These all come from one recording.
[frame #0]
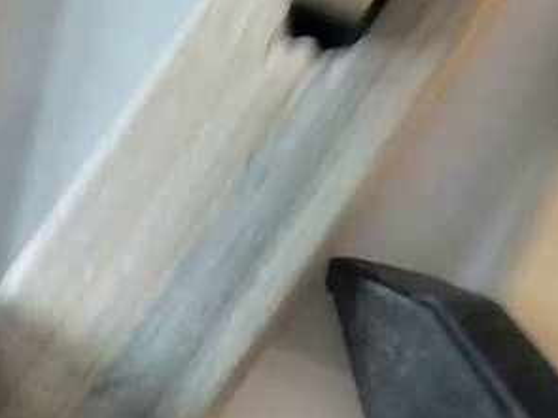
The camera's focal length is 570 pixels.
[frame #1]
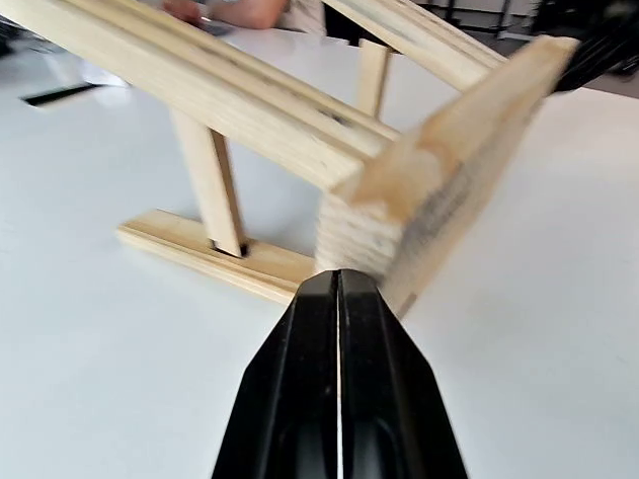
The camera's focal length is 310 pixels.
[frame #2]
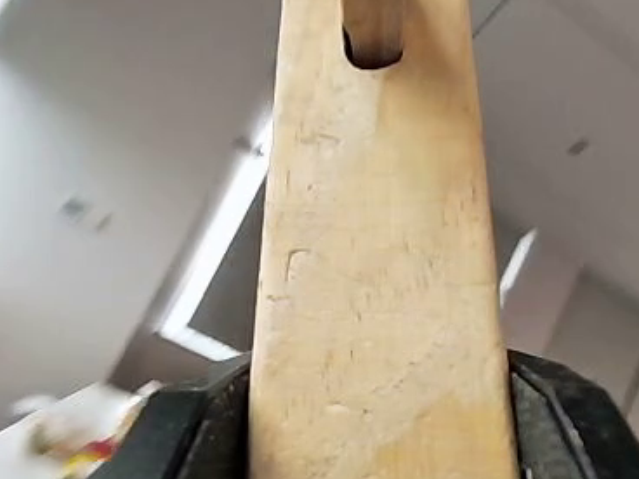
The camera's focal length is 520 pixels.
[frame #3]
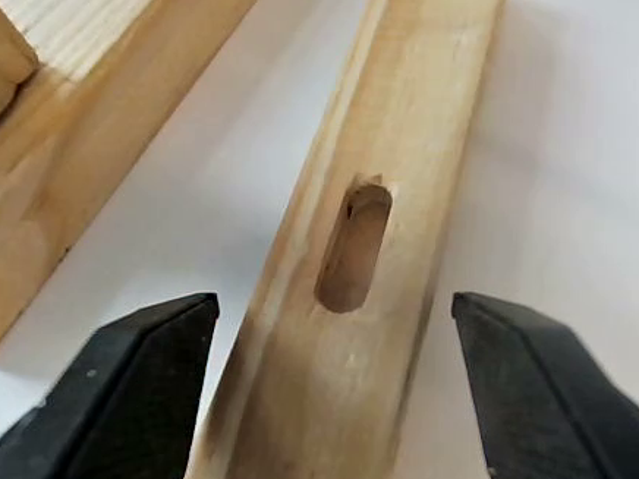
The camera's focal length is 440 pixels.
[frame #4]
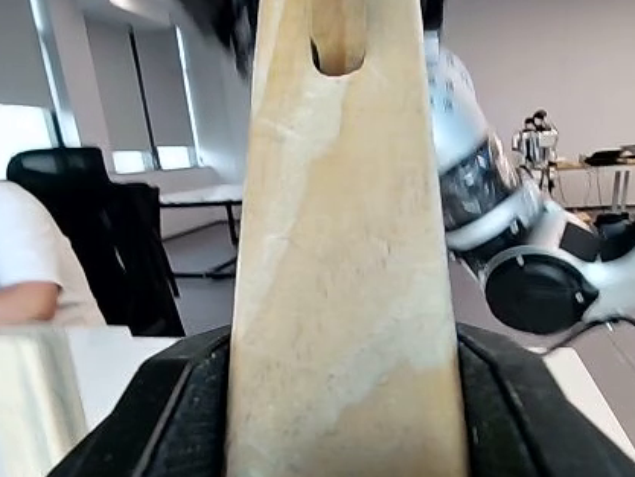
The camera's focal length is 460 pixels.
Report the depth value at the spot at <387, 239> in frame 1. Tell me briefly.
Along the camera's viewing axis, the spot at <387, 239> in frame 1 is 8.7 centimetres out.
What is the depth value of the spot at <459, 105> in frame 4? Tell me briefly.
The camera is separated from the spot at <459, 105> in frame 4 by 28.0 centimetres.
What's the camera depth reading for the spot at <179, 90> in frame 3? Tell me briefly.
The distance from the camera to the spot at <179, 90> in frame 3 is 16.1 centimetres.
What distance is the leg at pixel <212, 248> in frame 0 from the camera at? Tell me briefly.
The leg at pixel <212, 248> in frame 0 is at a depth of 8.9 centimetres.
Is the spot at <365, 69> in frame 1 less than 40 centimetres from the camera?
Yes.
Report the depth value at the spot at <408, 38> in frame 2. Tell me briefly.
The range from the camera to the spot at <408, 38> in frame 2 is 10.7 centimetres.
